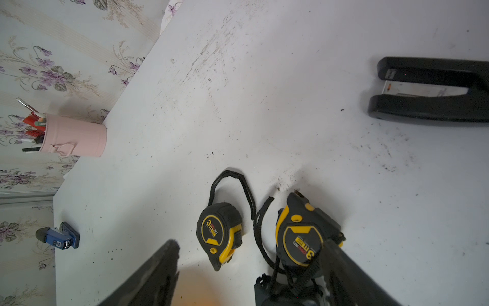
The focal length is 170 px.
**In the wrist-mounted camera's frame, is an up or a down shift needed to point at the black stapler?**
Up from the camera's view.

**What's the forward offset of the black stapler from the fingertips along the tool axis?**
Looks like 84 millimeters.

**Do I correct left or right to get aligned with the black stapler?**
Looks like right.

